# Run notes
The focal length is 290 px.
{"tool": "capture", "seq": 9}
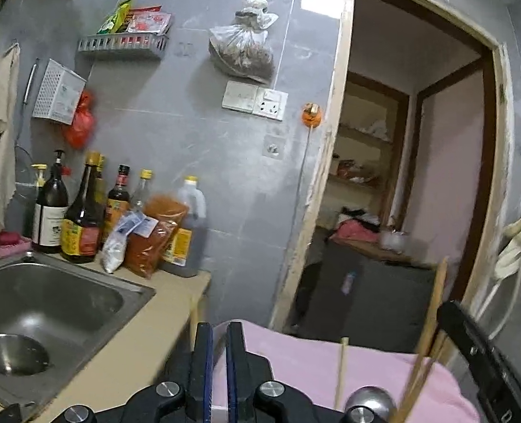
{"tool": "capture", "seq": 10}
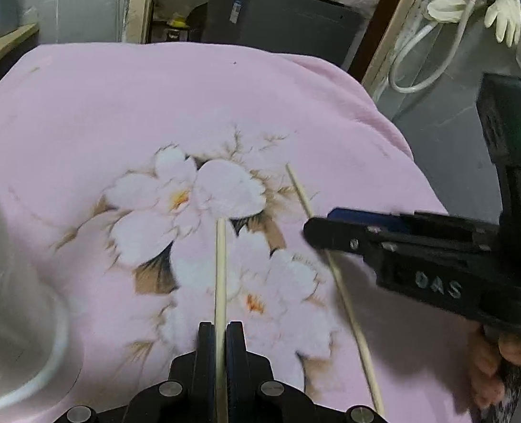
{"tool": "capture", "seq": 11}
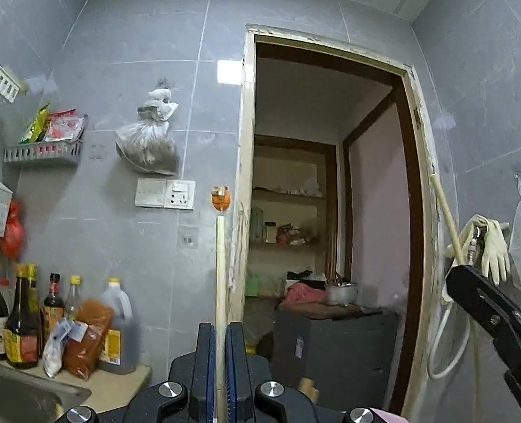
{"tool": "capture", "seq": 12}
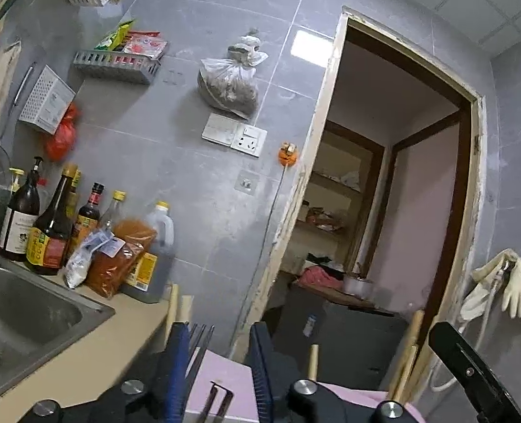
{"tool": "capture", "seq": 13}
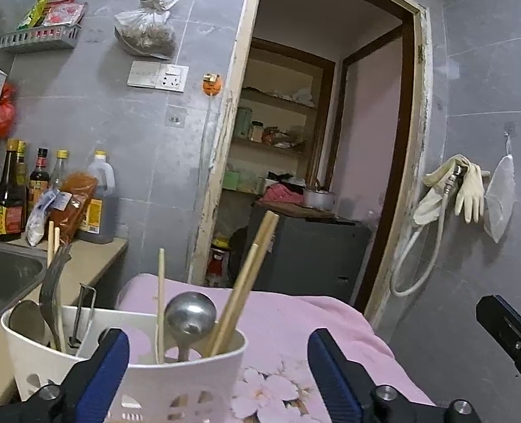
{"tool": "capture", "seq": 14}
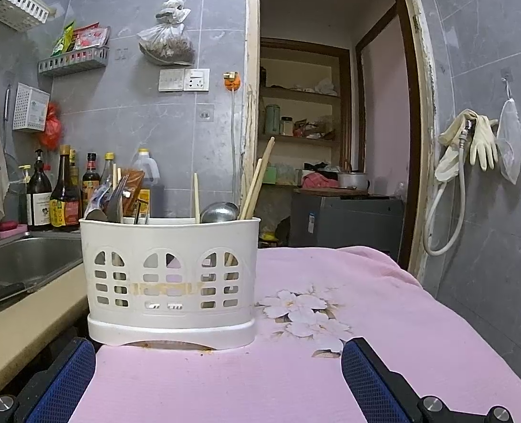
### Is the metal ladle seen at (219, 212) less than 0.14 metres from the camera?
no

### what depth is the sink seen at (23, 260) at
Roughly 0.619 metres.

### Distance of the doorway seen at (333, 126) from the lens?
2.316 metres or so.

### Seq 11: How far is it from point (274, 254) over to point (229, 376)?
Best guess: 2.140 metres.

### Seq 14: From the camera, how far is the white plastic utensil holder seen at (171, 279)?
I'd estimate 0.256 metres.

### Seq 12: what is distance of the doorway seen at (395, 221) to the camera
Approximately 1.840 metres.

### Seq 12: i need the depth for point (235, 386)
I'd say 0.392 metres.

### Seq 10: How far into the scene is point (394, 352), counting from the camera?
Its depth is about 0.148 metres.

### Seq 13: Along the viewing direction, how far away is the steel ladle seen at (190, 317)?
It's 0.222 metres away.

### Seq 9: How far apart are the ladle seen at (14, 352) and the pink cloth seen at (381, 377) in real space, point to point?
Looks like 0.688 metres.

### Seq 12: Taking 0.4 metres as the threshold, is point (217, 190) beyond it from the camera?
yes

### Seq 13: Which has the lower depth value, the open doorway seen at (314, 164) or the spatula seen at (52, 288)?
The closer one is the spatula.

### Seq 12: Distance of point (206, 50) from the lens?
0.847 metres.

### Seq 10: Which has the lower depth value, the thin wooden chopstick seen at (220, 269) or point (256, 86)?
The thin wooden chopstick seen at (220, 269) sits closer.

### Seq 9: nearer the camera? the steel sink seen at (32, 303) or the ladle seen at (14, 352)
The ladle is closest.

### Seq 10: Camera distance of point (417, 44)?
Depth: 0.717 metres.

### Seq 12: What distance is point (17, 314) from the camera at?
Approximately 0.432 metres.

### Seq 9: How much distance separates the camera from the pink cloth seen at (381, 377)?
0.431 metres, roughly.

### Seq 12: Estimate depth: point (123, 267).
That's 0.617 metres.

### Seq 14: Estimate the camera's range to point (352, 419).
0.177 metres or so.

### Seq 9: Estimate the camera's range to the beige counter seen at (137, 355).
Approximately 0.340 metres.

